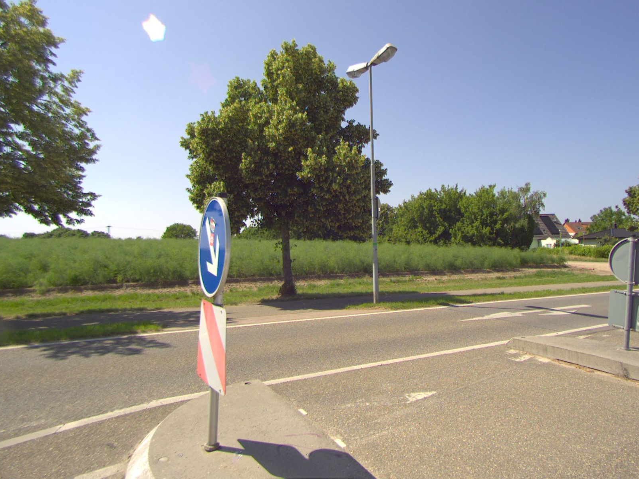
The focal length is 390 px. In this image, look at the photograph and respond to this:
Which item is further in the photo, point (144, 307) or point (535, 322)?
point (144, 307)

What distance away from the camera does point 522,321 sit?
7697 millimetres

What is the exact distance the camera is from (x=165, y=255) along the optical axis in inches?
856

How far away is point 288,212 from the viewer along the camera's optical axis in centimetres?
1374

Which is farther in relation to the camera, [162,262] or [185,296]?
[162,262]

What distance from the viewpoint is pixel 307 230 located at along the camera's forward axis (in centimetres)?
1408

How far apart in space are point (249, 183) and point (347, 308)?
523 centimetres

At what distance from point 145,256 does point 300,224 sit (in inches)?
500

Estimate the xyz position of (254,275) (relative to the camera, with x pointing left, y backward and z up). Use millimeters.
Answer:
(3231, -19536, -1732)

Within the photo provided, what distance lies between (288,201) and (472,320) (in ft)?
28.4

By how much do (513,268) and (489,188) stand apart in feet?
142

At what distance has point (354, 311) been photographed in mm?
8396

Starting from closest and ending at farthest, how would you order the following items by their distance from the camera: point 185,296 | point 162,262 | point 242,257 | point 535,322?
point 535,322 < point 185,296 < point 162,262 < point 242,257

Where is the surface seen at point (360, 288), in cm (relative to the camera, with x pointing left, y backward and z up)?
(-177, -1706, -205)

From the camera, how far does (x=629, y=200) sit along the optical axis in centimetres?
3646

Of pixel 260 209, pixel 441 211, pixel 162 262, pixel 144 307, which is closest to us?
pixel 144 307

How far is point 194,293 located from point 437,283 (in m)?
11.3

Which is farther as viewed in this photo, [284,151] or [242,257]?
[242,257]

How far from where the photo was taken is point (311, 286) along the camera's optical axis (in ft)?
59.6

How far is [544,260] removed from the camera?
33.6 meters

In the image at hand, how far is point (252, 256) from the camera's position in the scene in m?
21.9

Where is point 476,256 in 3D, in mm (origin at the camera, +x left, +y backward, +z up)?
(-10747, -26950, -1109)

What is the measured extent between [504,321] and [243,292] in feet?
35.7
